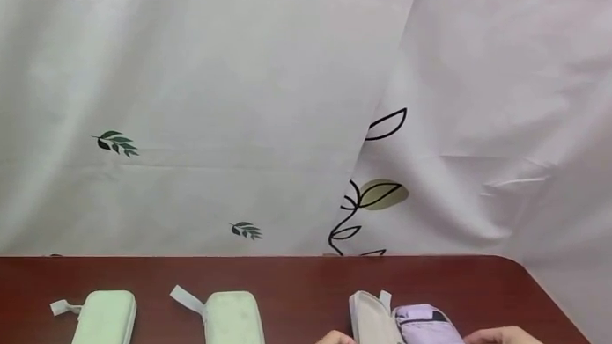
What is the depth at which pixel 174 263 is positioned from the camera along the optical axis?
2.340ft

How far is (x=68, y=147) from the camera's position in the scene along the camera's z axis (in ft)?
1.699

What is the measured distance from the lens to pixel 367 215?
28.57 inches

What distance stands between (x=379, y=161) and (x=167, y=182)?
331 mm

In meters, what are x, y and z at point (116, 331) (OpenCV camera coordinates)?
(-0.255, 0.242, 0.502)

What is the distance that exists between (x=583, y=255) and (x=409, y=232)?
0.766 feet

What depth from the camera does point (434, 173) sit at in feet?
2.304

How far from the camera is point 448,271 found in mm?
799

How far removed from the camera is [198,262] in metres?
0.727

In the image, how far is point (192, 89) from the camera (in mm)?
514

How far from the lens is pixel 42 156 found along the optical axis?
1.685ft

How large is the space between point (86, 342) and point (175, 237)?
0.796 feet

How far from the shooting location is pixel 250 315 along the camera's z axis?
573 mm

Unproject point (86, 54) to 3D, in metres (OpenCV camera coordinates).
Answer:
(-0.259, -0.156, 0.447)

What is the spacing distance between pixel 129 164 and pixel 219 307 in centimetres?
27.1

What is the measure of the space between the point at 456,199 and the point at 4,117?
2.292 feet

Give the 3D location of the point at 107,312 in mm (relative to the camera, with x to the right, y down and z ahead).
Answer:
(-276, 220, 517)

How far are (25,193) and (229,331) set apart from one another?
15.11 inches
